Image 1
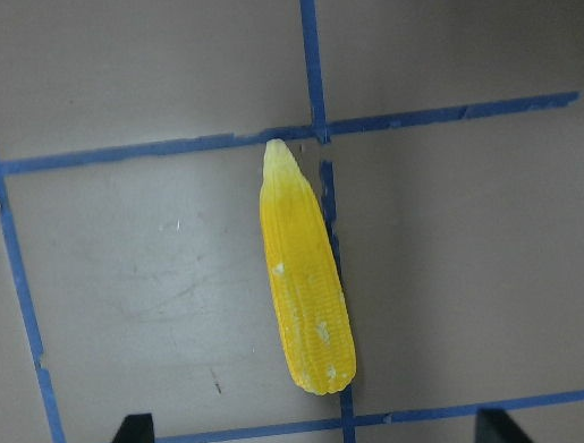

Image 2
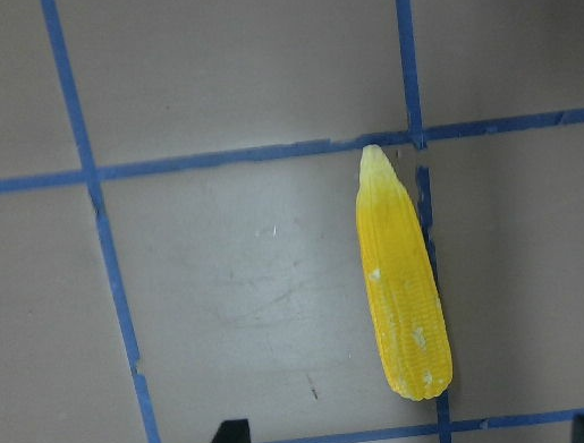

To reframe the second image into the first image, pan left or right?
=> right
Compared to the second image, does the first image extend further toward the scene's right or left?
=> right
